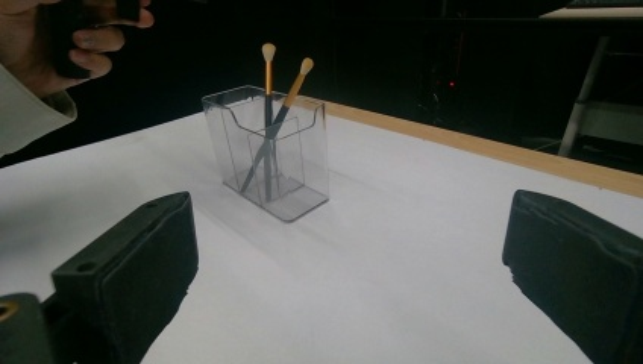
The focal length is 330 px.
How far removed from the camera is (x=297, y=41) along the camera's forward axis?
1.421 metres

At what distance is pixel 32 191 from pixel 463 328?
18.91 inches

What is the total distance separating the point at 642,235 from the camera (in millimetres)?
267

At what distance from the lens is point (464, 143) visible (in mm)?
482

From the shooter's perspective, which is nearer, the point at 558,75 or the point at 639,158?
the point at 558,75

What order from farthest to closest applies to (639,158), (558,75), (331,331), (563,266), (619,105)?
1. (639,158)
2. (558,75)
3. (619,105)
4. (331,331)
5. (563,266)

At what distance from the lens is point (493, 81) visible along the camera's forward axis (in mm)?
1682

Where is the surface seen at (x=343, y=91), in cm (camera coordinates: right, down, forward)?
(11.2, -44.9, 164.3)

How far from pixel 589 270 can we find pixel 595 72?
5.351ft

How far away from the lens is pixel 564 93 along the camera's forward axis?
1.423m

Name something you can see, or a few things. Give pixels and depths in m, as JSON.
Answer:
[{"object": "holder", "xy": [275, 152], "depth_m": 0.276}]

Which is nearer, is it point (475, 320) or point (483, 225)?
point (475, 320)

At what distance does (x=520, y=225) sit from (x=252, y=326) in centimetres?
18.5

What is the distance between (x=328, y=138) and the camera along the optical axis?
0.486 m

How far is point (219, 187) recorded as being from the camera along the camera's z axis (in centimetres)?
38.1

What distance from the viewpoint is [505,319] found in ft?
0.688

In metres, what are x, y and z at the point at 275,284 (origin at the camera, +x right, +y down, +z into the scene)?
(-0.034, 0.077, 0.248)

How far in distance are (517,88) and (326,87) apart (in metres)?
0.903
